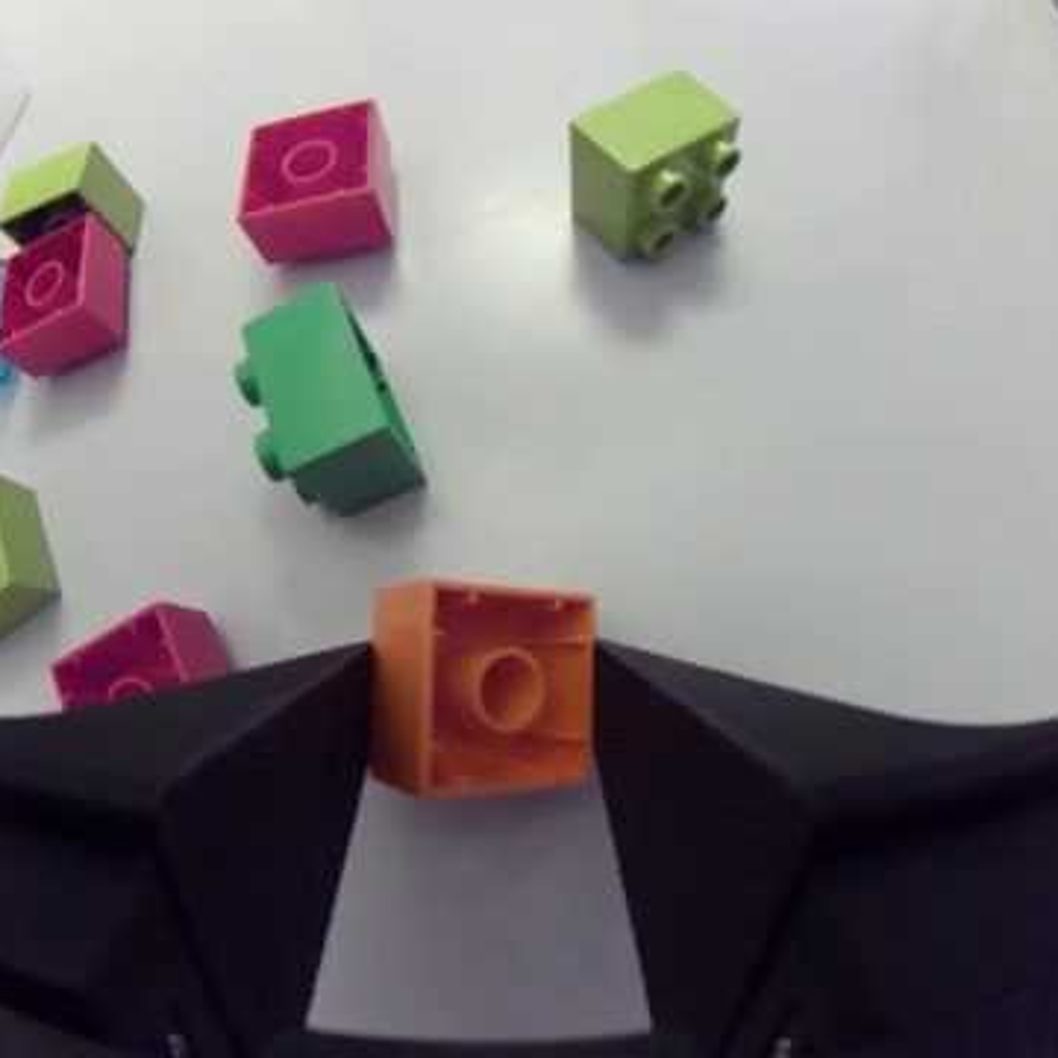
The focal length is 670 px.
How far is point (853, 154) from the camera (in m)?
0.146
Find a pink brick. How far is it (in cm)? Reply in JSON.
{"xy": [315, 186], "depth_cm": 13.7}
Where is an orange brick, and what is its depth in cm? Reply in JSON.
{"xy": [486, 648], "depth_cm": 10.0}
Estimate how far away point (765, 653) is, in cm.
11.6
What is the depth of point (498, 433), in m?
0.135
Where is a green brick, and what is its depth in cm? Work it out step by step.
Location: (336, 445)
Edge pixels: (268, 426), (382, 380)
Size in pixels = √((382 − 268)² + (426 − 380)²) = 123 px
True size ≈ 2.1 cm
Depth = focal length × true size / size in pixels = 670 × 2.1 / 123 = 11.4 cm
